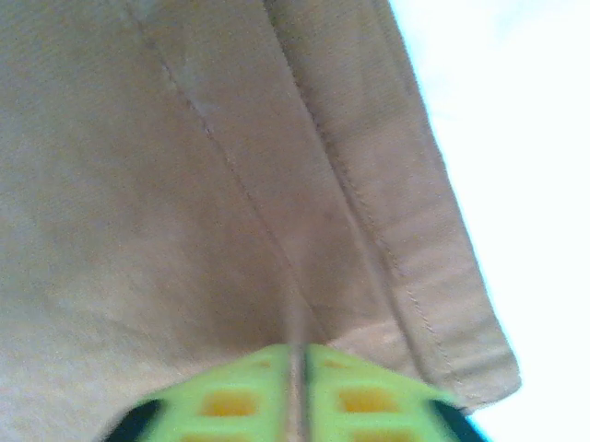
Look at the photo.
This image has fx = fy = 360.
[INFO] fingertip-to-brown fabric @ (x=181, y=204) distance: 5 centimeters
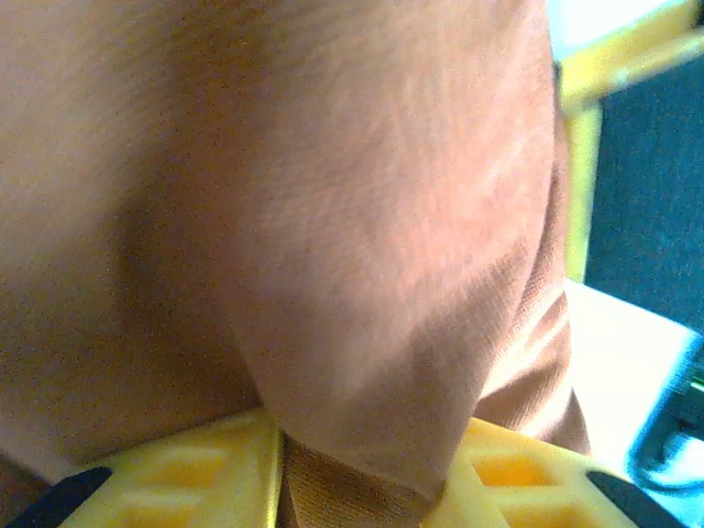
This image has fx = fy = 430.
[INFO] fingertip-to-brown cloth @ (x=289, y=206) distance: 5 centimeters
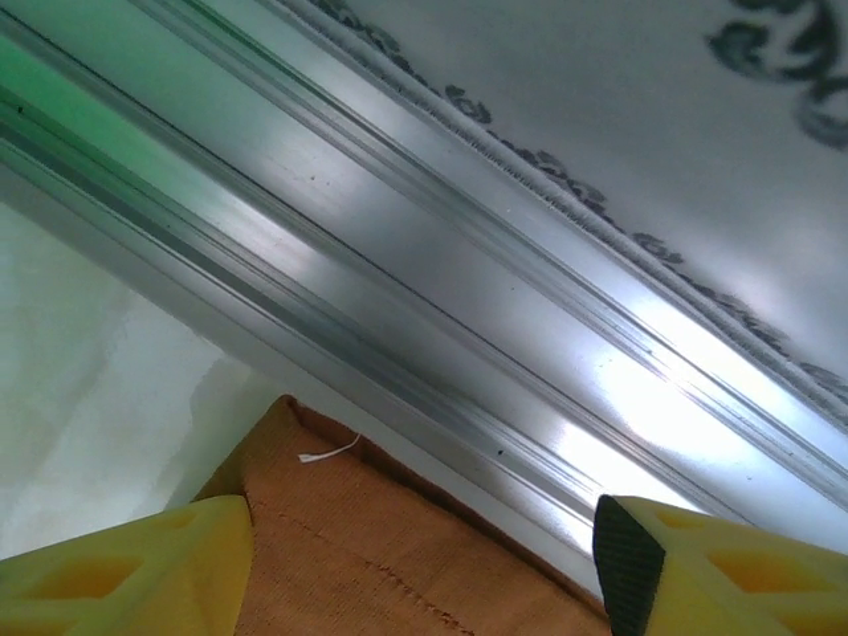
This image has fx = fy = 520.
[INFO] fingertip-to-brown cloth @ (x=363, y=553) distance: 2 centimeters
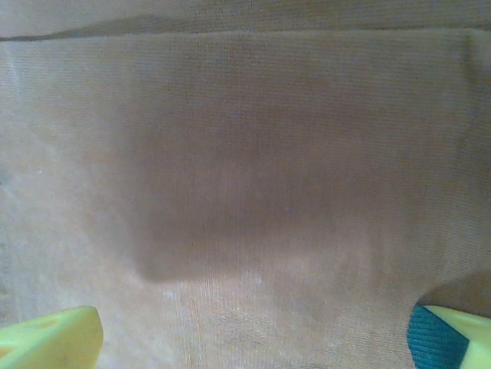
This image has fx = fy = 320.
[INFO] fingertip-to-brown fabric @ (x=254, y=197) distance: 4 centimeters
